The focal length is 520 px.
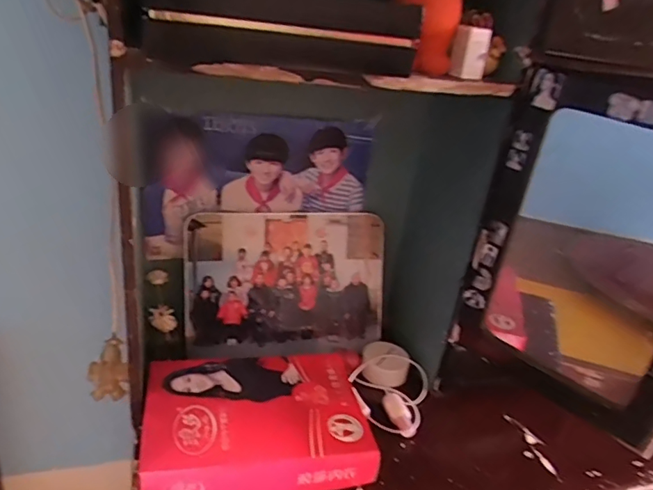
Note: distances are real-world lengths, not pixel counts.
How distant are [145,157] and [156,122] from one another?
0.222 feet

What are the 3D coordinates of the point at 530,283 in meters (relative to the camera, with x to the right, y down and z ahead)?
(0.998, 0.189, 2.541)

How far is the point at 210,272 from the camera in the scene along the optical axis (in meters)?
1.008

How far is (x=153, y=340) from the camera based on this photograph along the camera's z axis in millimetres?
1014

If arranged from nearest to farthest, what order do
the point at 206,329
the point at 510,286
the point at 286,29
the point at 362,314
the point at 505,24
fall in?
the point at 286,29, the point at 505,24, the point at 206,329, the point at 362,314, the point at 510,286

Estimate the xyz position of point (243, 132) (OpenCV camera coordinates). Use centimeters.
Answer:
(-15.1, -20.4, 94.3)

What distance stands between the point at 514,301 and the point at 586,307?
4.646 ft

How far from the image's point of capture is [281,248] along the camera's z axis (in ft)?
3.441

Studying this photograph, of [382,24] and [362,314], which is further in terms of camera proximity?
[362,314]

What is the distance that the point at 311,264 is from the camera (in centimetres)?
107.2

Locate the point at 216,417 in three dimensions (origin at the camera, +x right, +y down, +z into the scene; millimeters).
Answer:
(-172, 269, 810)

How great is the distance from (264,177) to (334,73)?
328 mm

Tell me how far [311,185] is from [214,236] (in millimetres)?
216

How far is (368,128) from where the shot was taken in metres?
1.024

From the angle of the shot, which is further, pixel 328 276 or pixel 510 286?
pixel 510 286

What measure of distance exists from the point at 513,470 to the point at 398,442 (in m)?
0.205

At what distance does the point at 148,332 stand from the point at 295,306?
0.294 meters

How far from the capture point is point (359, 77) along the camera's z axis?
71.1 cm

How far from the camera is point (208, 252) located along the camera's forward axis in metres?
1.007

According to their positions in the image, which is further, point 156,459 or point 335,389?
point 335,389

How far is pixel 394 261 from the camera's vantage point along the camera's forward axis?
1.135m

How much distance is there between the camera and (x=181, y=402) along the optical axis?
827mm

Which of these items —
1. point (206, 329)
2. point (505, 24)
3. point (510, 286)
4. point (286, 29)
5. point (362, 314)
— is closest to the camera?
point (286, 29)
